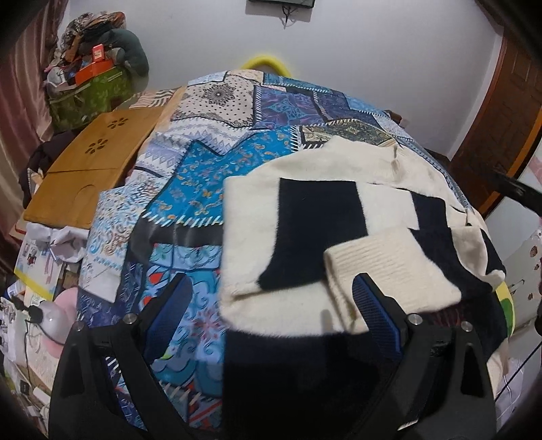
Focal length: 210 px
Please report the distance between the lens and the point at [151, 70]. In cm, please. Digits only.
103.8

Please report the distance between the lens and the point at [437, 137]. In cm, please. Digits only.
156.1

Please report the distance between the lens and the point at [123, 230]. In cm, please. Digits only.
22.1

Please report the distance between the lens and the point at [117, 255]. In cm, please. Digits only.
20.7

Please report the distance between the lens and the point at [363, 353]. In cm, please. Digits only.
12.0

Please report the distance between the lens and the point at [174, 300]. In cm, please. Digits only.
8.7

